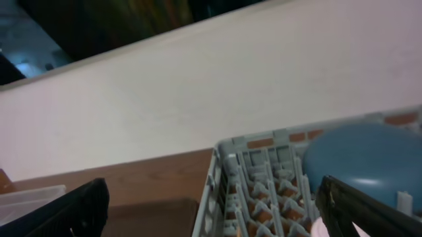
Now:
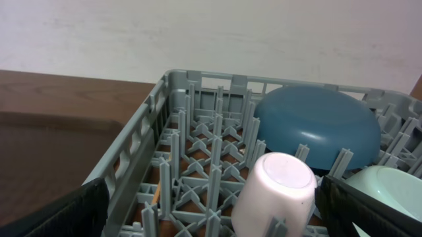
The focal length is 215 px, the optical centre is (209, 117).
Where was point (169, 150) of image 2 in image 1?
[236, 216]
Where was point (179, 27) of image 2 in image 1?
[215, 99]
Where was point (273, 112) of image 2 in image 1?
[319, 164]
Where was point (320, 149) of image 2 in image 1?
[376, 195]
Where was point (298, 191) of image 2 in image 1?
out of view
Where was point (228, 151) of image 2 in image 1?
[289, 206]
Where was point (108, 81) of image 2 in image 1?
[170, 157]
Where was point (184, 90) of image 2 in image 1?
[234, 155]
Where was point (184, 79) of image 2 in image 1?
[231, 146]
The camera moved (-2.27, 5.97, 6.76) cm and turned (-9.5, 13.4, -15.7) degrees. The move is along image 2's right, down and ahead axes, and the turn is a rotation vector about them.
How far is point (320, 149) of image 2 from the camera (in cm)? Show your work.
Match in image 1: (376, 195)
Lens distortion: small
Without the rotation = (376, 195) rotated by (9.5, -13.4, 15.7) degrees = (284, 179)
Disparity in x = 284 - 320 = -36 px
Pixels from centre = 284 - 209 = 75 px
Depth = (focal length · move right - pixels from centre · move ahead) / disparity = (215 · (-2.27) - 75 · 6.76) / (-36) = (-488.05 - 507) / (-36) = -995.05 / (-36) = 27.6 cm
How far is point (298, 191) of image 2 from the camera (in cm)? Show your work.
Match in image 1: out of view, so can't triangulate
Depth ≈ 17.9 cm
